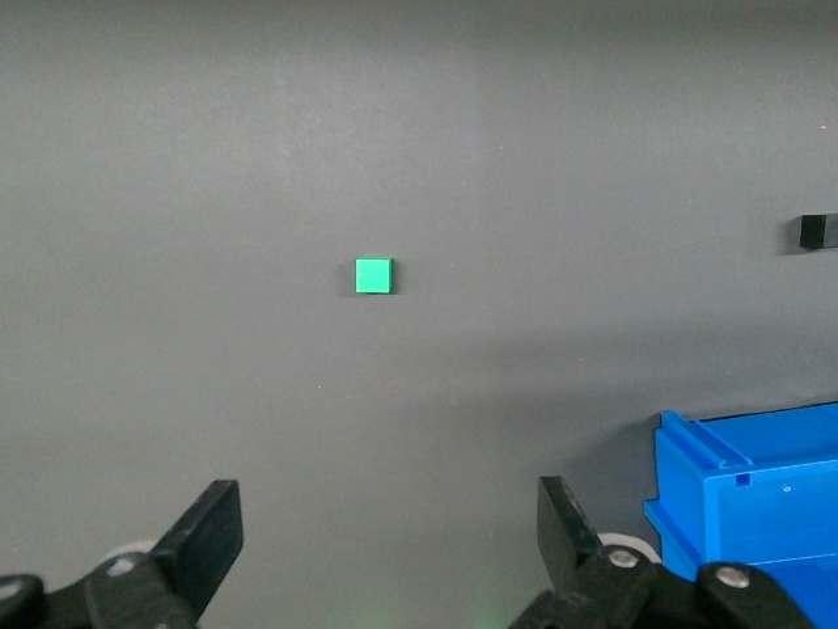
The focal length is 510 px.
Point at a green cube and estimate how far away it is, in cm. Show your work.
Pixel: (373, 275)
Opposite edges: (355, 275), (392, 275)
Size in pixels = 392 - 355 = 37 px
Actual size ≈ 4.0 cm
Distance = focal length * actual size / size in pixels = 510 * 4.0 / 37 = 55.1 cm
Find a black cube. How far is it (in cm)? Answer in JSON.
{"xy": [815, 232], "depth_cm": 53.9}
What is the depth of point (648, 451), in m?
0.610
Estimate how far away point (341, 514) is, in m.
0.631
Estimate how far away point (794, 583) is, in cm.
60.3
